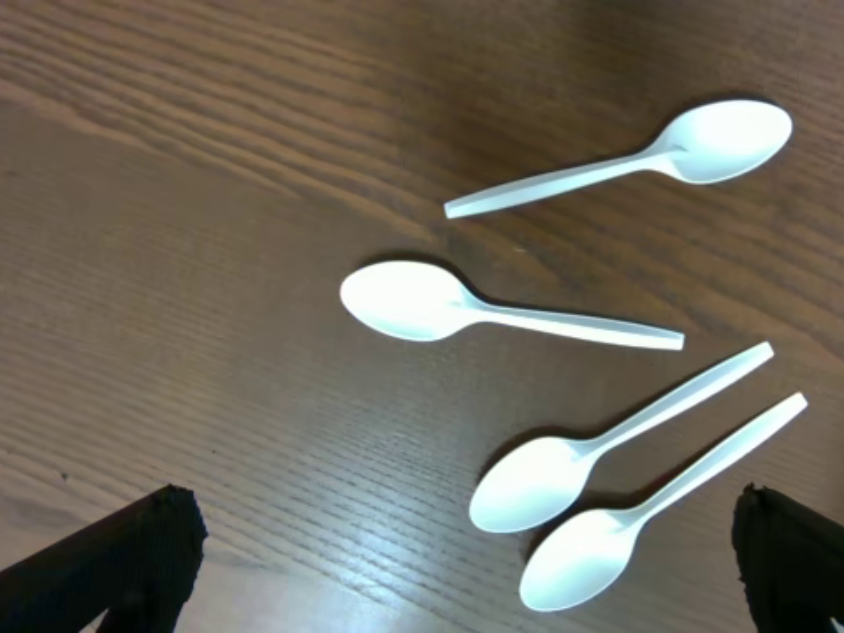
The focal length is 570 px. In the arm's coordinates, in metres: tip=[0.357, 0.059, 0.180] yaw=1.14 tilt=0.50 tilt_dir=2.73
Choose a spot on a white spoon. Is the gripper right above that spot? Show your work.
White spoon: at (581, 560)
Where the gripper would land: (461, 400)
Error right in the image: about 0.059 m
Error up in the image: about -0.075 m
Image right, in the arm's axes = (cos(yaw), sin(yaw)) = (cos(1.14), sin(1.14)) = (0.418, 0.909)
Image up, in the arm's axes = (-sin(yaw), cos(yaw)) = (-0.909, 0.418)
Move = error right * image right + error up * image up = 0.059 * (0.418, 0.909) + (-0.075) * (-0.909, 0.418) = (0.093, 0.022) m
Target = tip + move = (0.357, 0.059) + (0.093, 0.022) = (0.450, 0.081) m
Length of the move = sqrt(0.093^2 + 0.022^2) = 0.096 m
Lined up (within 0.02 m)? 0.096 >= 0.02, so no
